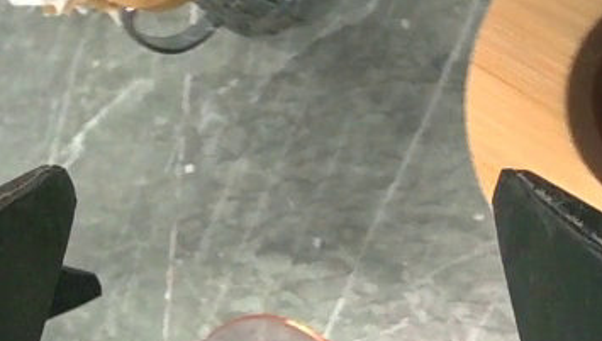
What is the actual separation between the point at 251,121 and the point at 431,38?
12.9 centimetres

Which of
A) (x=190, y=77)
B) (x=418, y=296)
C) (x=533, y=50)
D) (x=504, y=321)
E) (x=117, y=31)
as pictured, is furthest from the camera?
(x=117, y=31)

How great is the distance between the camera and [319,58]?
42.2cm

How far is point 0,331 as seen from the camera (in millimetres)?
120

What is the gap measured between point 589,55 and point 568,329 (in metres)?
0.106

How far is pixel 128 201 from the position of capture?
522 millimetres

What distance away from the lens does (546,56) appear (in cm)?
20.0

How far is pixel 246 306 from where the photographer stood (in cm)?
45.5

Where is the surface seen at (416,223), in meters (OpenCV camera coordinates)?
(0.059, 0.026, 0.384)

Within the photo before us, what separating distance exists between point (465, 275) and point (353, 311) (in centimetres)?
7.0

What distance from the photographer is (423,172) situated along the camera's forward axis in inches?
15.01

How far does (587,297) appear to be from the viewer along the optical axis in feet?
0.335

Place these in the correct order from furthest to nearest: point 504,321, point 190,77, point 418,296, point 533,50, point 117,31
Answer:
point 117,31 → point 190,77 → point 418,296 → point 504,321 → point 533,50

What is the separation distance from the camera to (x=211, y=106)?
1.554 ft

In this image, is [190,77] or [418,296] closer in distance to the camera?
[418,296]

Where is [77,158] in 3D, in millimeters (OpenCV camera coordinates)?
(-168, -10, 558)

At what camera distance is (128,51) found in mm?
526

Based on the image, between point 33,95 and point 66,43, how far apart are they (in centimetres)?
5.8

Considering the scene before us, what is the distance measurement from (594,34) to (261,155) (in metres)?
0.277

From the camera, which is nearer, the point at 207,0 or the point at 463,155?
the point at 463,155

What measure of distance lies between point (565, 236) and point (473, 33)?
27.1 centimetres

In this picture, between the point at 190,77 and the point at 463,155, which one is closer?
the point at 463,155

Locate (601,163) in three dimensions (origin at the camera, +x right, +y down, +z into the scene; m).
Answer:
(0.078, -0.002, 0.191)
